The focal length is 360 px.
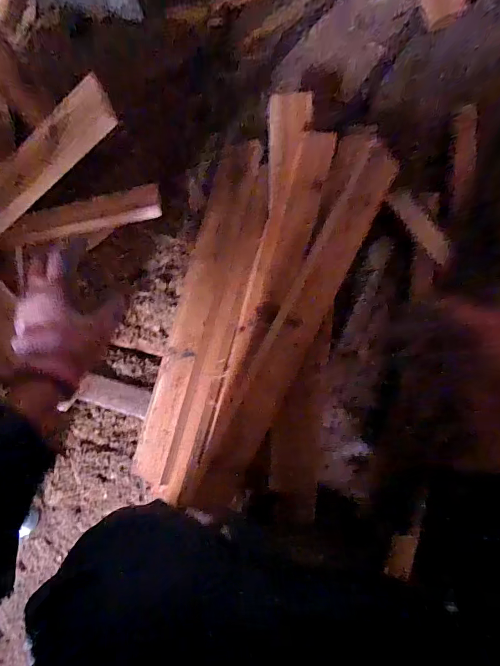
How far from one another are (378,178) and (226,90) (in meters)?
0.286

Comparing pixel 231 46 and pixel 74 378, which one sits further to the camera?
pixel 231 46

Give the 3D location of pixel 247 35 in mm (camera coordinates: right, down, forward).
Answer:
(-15, -424, 636)

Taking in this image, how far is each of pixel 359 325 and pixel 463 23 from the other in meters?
0.408

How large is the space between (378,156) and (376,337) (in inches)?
8.51

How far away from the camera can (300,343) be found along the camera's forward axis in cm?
47.0

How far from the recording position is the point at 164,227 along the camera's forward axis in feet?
1.904

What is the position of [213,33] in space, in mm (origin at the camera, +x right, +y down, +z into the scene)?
(-66, -433, 638)

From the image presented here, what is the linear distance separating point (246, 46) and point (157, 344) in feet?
1.509

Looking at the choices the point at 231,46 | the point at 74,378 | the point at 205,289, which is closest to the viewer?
the point at 74,378

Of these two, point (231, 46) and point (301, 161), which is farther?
point (231, 46)

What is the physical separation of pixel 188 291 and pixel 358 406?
0.955ft

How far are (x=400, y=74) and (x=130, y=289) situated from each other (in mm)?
489

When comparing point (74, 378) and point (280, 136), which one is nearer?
point (74, 378)

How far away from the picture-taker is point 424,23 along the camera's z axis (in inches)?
24.00

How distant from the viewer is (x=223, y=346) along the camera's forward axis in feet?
1.616

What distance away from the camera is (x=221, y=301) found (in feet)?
1.678

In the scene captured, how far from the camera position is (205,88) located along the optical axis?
0.626 m

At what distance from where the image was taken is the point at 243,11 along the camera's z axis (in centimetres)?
64.1

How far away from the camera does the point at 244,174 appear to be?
56.6cm

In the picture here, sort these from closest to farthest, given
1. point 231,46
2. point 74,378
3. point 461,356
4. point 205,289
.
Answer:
point 74,378 → point 461,356 → point 205,289 → point 231,46

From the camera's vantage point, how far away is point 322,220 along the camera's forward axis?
0.482 m

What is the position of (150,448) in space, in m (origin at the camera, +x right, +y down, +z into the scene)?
(-0.140, 0.163, 0.462)
